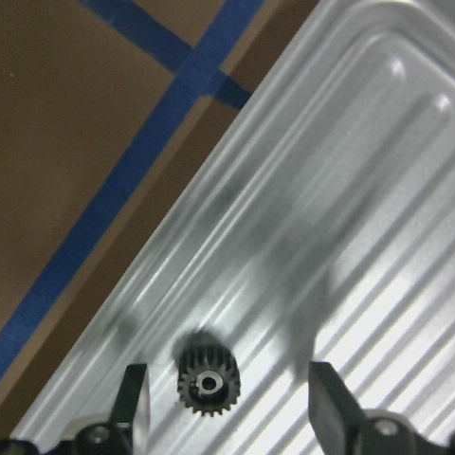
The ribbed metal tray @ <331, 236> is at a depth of 15 centimeters.
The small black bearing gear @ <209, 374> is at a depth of 15 centimeters.
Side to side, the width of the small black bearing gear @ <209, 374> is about 2 centimeters.
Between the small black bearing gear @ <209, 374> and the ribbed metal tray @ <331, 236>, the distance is 6 centimeters.
